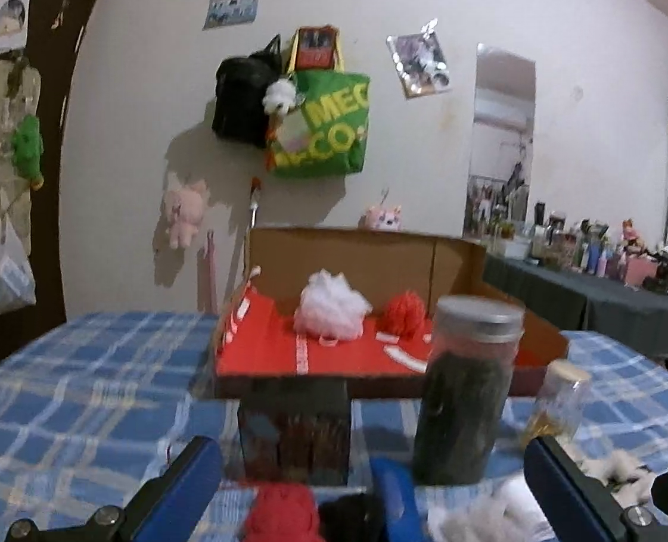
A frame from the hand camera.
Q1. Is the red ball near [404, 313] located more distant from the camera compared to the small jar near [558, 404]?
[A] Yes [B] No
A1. [A]

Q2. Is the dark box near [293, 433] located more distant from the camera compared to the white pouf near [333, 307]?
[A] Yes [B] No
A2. [B]

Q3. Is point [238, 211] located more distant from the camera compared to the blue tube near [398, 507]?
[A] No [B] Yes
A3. [B]

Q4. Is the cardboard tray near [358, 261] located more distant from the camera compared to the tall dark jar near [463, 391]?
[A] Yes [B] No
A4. [A]

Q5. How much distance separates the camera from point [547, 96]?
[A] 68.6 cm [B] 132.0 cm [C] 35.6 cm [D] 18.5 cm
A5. [B]

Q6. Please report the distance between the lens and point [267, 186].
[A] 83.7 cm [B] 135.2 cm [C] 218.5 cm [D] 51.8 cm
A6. [B]

